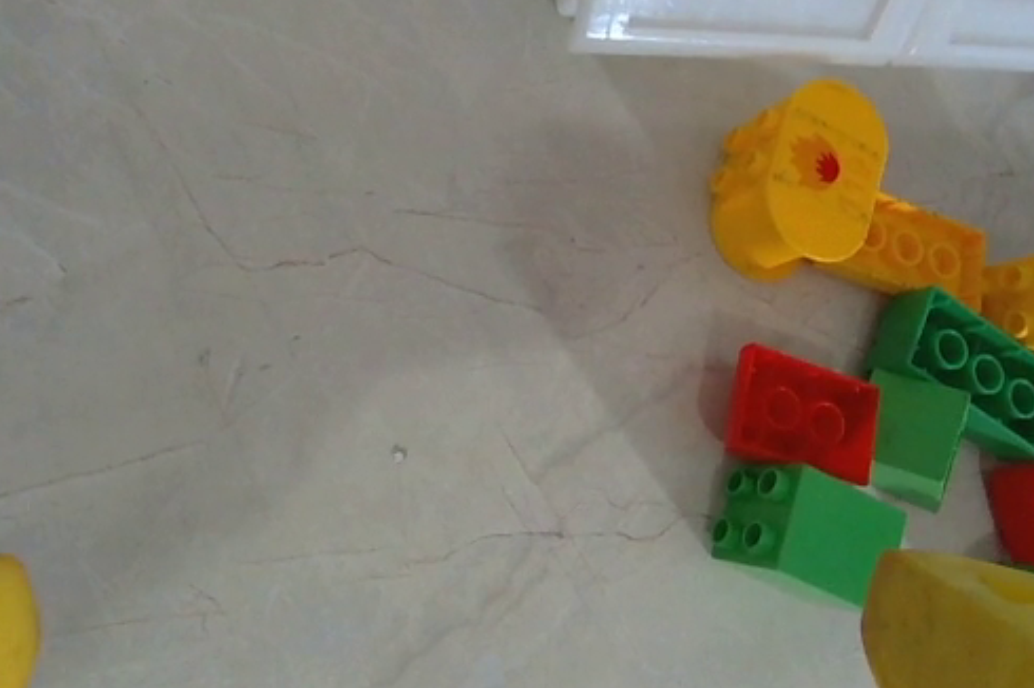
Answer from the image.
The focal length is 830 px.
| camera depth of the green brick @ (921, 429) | 0.26 m |
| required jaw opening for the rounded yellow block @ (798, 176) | 0.05 m |
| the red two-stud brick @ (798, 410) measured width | 0.03 m |
